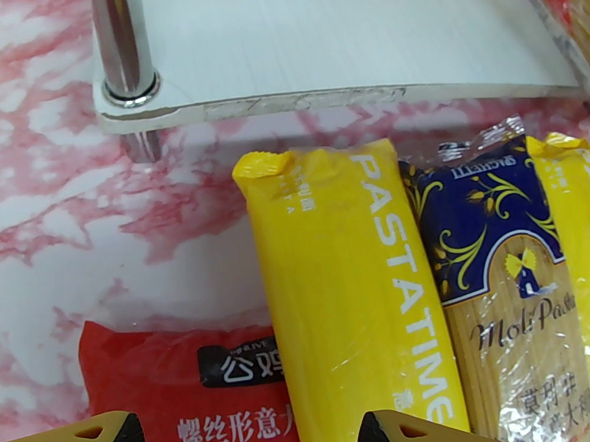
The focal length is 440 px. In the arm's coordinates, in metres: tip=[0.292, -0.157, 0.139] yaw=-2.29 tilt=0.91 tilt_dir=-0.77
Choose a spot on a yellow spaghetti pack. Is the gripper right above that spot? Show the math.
Yellow spaghetti pack: at (358, 285)
Going straight down, the gripper lands at: (214, 414)
Offset right in the picture ≈ 0.057 m
Offset up in the picture ≈ 0.050 m
Picture right, in the arm's axes = (cos(yaw), sin(yaw)) = (cos(-2.29), sin(-2.29)) = (-0.659, -0.752)
Picture up, in the arm's axes = (-sin(yaw), cos(yaw)) = (0.752, -0.659)
Move = offset right × picture right + offset up × picture up = 0.057 × (-0.659, -0.752) + 0.050 × (0.752, -0.659) = (0.000, -0.076) m
New position = tip + move = (0.292, -0.157) + (0.000, -0.076) = (0.292, -0.233) m
Length of the move = √(0.000² + (-0.076)²) = 0.076 m
Lined up (within 0.02 m)? 0.076 ≥ 0.02, so no
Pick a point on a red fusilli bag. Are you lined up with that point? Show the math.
Red fusilli bag: at (170, 401)
Going straight down, the gripper lands at: (214, 414)
Offset right in the picture ≈ -0.018 m
Offset up in the picture ≈ 0.005 m
Picture right, in the arm's axes = (cos(yaw), sin(yaw)) = (cos(-2.29), sin(-2.29)) = (-0.659, -0.752)
Picture up, in the arm's axes = (-sin(yaw), cos(yaw)) = (0.752, -0.659)
Move = offset right × picture right + offset up × picture up = -0.018 × (-0.659, -0.752) + 0.005 × (0.752, -0.659) = (0.016, 0.010) m
New position = tip + move = (0.292, -0.157) + (0.016, 0.010) = (0.308, -0.147) m
Length of the move = √(0.016² + 0.010²) = 0.019 m
Lined up (within 0.02 m)? 0.019 < 0.02, so yes
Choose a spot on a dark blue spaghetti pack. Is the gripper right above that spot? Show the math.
Dark blue spaghetti pack: at (494, 272)
Going straight down, the gripper lands at: (214, 414)
Offset right in the picture ≈ 0.122 m
Offset up in the picture ≈ 0.051 m
Picture right, in the arm's axes = (cos(yaw), sin(yaw)) = (cos(-2.29), sin(-2.29)) = (-0.659, -0.752)
Picture up, in the arm's axes = (-sin(yaw), cos(yaw)) = (0.752, -0.659)
Move = offset right × picture right + offset up × picture up = 0.122 × (-0.659, -0.752) + 0.051 × (0.752, -0.659) = (-0.042, -0.125) m
New position = tip + move = (0.292, -0.157) + (-0.042, -0.125) = (0.250, -0.282) m
Length of the move = √((-0.042)² + (-0.125)²) = 0.132 m
Lined up (within 0.02 m)? 0.132 ≥ 0.02, so no
